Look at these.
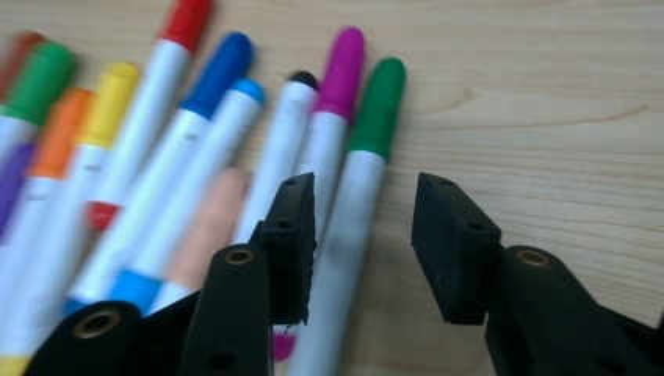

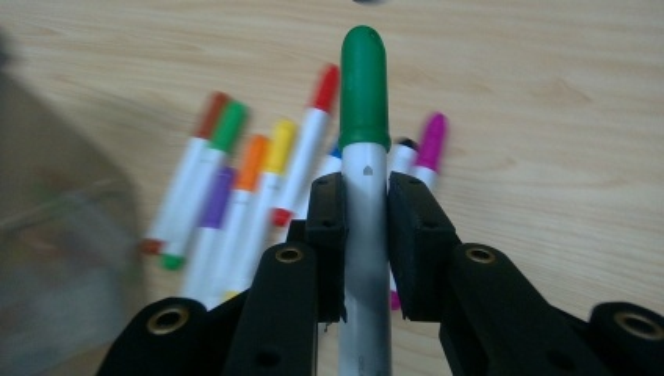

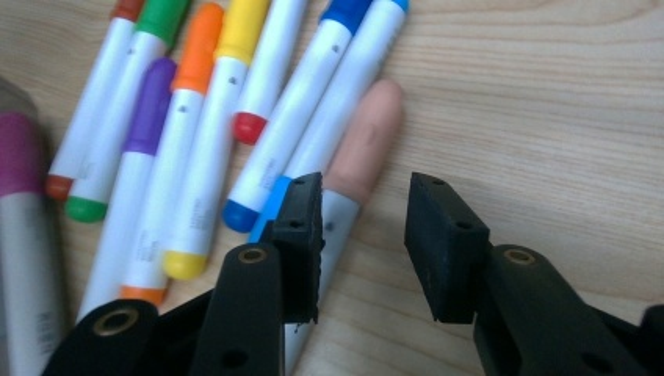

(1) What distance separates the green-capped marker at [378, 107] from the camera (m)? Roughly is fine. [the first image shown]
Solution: 0.13 m or so.
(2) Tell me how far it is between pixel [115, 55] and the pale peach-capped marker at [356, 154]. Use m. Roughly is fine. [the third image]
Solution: Somewhere around 0.13 m.
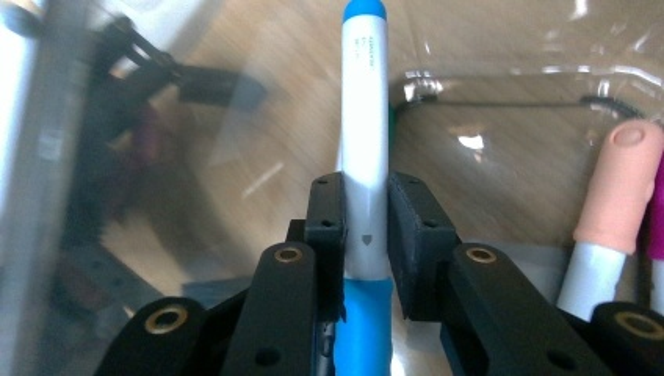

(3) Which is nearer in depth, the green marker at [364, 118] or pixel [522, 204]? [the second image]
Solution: The green marker at [364, 118], I think.
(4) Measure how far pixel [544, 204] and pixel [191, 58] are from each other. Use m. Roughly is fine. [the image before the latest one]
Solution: 0.15 m or so.
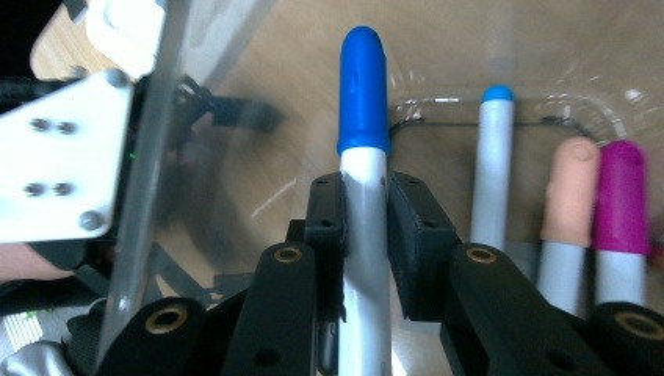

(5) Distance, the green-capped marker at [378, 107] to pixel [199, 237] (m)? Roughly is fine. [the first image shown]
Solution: roughly 0.08 m
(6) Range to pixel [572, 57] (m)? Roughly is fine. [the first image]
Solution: About 0.14 m from the camera.
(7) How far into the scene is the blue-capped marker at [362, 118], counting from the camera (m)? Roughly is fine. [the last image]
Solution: Close to 0.11 m.
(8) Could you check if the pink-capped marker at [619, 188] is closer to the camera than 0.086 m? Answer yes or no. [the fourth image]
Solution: No
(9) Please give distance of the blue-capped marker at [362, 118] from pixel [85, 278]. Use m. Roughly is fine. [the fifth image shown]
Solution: approx 0.14 m
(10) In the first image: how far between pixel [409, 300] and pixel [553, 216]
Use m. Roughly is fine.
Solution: The distance is about 0.06 m.
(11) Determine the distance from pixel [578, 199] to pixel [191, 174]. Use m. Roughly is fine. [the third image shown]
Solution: Best guess: 0.14 m.
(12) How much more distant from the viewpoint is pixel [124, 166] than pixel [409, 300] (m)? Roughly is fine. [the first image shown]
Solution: Depth difference is 0.02 m.
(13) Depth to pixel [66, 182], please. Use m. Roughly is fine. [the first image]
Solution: Pixel [66, 182] sits about 0.14 m away.
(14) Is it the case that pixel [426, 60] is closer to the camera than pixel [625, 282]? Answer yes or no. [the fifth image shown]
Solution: No
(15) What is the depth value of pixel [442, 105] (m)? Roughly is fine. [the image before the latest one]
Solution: Estimated at 0.16 m.
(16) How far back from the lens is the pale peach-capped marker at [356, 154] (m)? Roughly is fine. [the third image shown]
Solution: 0.12 m, roughly.
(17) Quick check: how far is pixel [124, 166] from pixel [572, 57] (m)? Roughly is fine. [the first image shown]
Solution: roughly 0.20 m
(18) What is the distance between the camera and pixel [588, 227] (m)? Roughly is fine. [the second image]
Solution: Looks like 0.20 m.
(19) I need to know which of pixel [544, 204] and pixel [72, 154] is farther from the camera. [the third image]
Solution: Pixel [72, 154] is farther.
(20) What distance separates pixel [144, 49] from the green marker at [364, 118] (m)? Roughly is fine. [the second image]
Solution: It's about 0.32 m.
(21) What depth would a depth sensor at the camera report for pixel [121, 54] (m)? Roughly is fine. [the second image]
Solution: I'd say 0.34 m.
